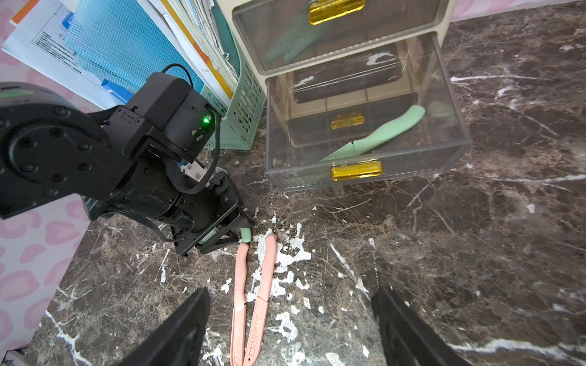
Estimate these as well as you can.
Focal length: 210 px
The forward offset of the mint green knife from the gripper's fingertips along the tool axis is 18.8 cm.
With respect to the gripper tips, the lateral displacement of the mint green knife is 13.1 cm to the right.
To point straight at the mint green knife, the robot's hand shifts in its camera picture up.
